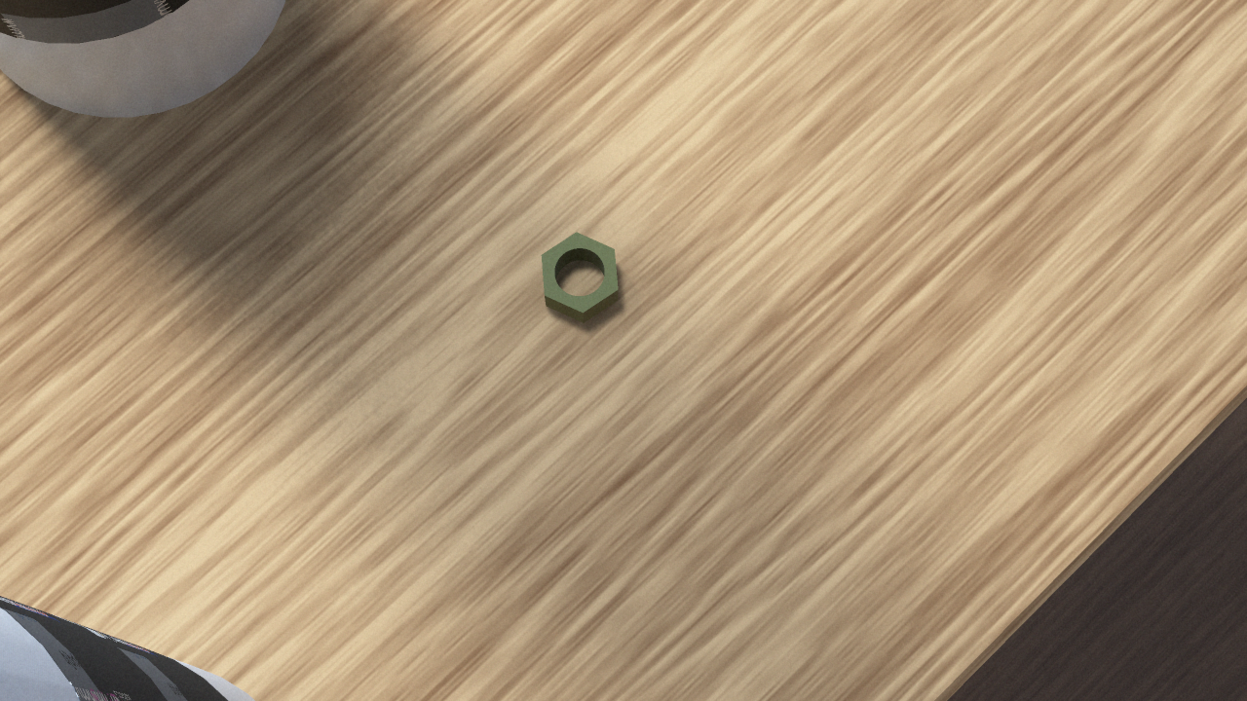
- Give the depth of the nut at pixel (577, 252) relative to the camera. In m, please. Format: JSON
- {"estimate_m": 0.389}
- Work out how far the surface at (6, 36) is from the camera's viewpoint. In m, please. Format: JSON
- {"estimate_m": 0.366}
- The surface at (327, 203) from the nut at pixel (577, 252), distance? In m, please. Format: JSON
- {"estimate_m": 0.058}
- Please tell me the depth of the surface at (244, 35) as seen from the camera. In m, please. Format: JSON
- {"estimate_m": 0.396}
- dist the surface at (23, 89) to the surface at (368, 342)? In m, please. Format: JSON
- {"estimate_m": 0.100}
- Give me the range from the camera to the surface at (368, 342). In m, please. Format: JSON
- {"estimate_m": 0.389}
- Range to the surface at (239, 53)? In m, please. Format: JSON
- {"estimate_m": 0.400}
